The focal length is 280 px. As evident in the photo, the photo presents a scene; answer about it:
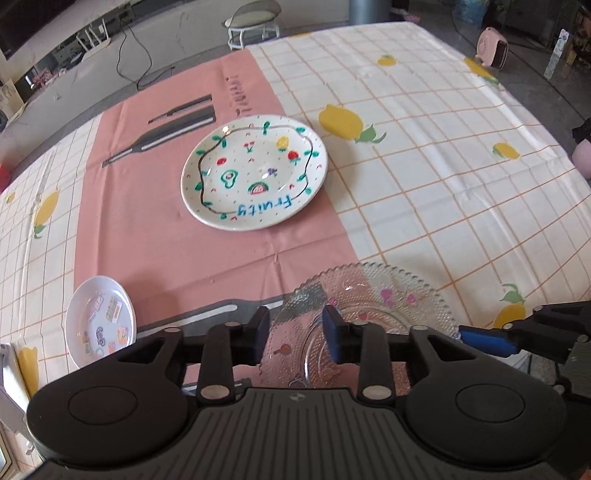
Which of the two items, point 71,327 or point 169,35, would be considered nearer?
point 71,327

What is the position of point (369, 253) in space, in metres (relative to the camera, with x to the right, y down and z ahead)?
(0.061, 0.006, 0.226)

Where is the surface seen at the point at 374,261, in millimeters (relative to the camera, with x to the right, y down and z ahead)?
(65, 13, 223)

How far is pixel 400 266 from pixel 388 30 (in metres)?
0.517

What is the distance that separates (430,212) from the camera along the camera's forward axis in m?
0.238

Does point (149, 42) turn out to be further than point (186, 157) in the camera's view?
Yes

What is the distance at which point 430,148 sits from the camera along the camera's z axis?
271mm

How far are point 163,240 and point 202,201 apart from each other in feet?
0.181

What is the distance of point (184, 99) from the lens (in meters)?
0.351

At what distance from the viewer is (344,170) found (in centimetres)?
26.4

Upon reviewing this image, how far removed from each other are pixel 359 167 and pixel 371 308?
14.2cm

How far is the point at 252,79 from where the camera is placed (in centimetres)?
35.1

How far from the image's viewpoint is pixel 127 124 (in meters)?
0.343

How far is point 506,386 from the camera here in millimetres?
50

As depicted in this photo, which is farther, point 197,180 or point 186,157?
point 186,157

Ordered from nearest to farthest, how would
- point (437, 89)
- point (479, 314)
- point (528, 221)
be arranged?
1. point (479, 314)
2. point (528, 221)
3. point (437, 89)

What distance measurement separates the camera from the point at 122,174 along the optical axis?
0.968ft

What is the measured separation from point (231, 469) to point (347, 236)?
21.1 cm

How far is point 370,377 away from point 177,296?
0.200 m

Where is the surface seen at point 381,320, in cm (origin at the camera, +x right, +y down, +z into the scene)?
(6.4, 5.6, 19.4)

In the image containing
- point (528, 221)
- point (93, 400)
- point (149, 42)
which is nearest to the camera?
point (93, 400)

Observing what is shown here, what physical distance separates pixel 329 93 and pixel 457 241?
0.243 metres

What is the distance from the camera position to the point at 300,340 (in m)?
0.201
